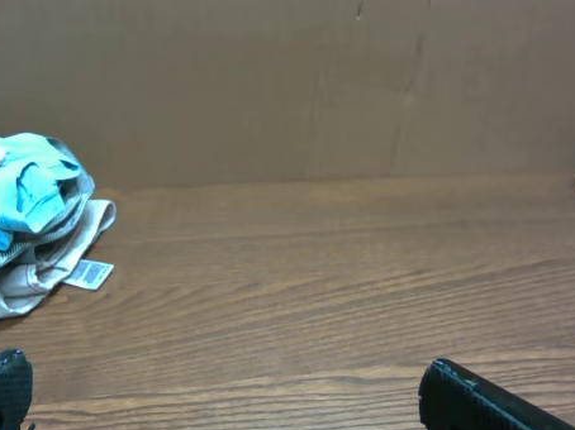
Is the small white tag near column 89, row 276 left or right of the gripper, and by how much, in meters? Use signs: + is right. -0.140
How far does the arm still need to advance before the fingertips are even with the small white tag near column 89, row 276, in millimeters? 275
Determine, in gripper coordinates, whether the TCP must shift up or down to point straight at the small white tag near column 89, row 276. down
